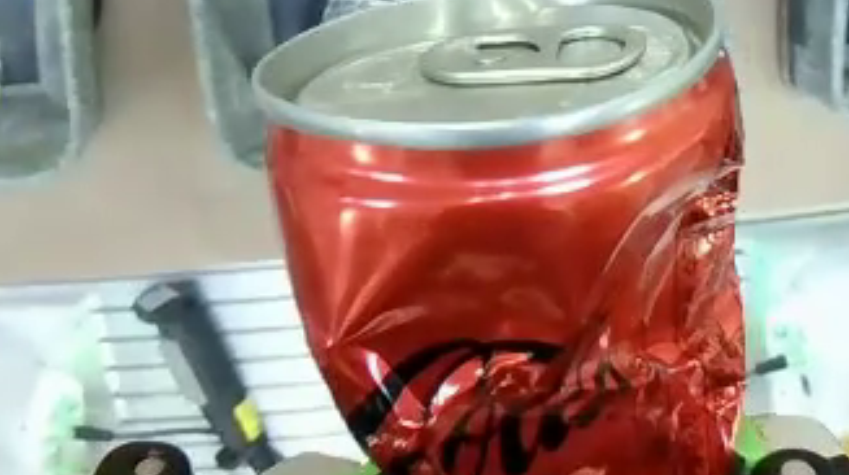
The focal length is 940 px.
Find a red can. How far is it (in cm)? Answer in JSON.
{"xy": [507, 159], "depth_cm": 8.7}
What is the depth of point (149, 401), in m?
0.761
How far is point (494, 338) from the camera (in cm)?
9.4
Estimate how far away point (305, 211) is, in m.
0.094
